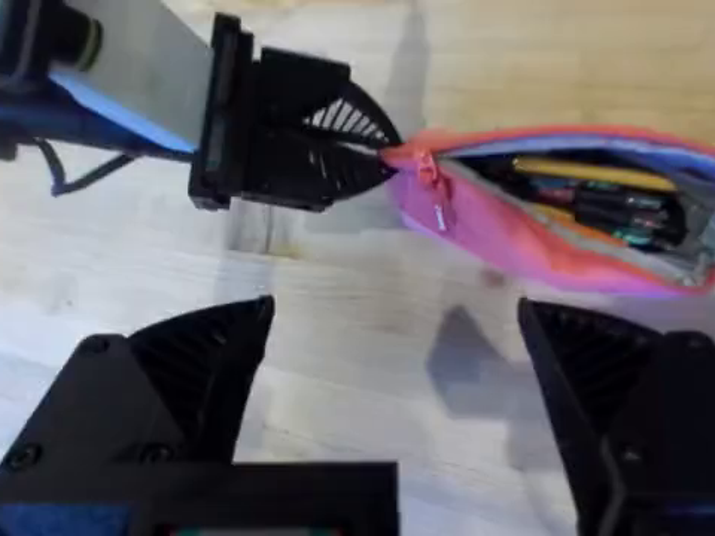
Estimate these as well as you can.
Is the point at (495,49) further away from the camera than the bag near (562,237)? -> Yes
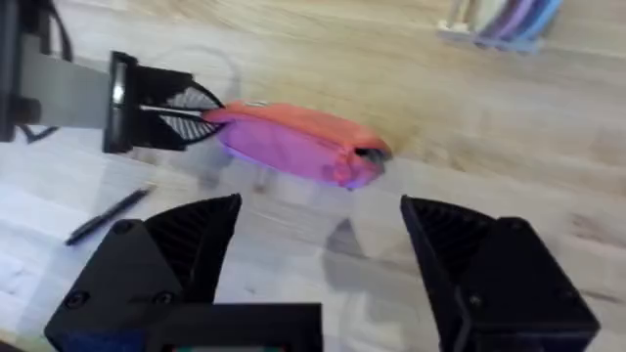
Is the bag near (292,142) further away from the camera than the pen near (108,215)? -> No
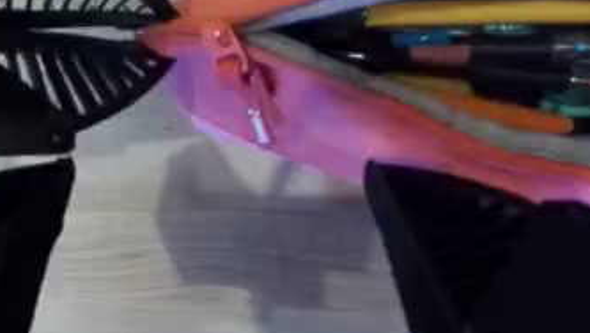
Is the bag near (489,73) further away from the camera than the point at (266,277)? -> No
